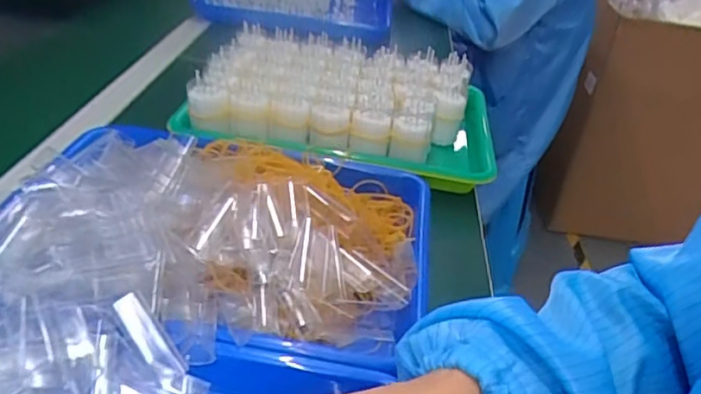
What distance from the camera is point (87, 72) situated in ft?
4.761

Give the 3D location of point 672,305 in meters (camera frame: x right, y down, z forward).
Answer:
(0.161, 0.054, 0.296)

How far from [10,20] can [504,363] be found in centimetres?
153.3

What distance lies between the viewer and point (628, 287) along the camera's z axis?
0.307 metres

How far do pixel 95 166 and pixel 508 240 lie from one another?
136.1 cm

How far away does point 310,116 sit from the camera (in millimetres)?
596

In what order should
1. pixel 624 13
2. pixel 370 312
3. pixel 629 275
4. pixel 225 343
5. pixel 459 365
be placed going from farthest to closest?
pixel 624 13 → pixel 370 312 → pixel 225 343 → pixel 629 275 → pixel 459 365

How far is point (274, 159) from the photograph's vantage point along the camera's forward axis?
0.521 metres

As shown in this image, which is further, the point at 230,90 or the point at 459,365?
the point at 230,90

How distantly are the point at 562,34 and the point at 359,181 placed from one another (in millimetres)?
923

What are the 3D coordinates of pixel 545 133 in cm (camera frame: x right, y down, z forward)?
(46.5, -15.2, 141.3)

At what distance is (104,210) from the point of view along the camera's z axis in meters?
0.375

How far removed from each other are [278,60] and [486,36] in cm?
57.5

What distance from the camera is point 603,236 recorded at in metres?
2.014

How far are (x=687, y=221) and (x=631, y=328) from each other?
2.012 m

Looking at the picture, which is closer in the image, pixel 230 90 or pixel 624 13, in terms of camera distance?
pixel 230 90

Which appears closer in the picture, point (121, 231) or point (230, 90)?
point (121, 231)

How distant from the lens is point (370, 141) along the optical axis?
1.952 ft

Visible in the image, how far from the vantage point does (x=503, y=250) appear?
63.93 inches

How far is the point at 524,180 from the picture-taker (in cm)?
143.8

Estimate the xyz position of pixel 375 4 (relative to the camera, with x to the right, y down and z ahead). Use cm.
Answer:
(4.8, -37.3, 114.8)

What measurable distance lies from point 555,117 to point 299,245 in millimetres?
1132

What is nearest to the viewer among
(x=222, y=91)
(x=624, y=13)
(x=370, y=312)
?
(x=370, y=312)
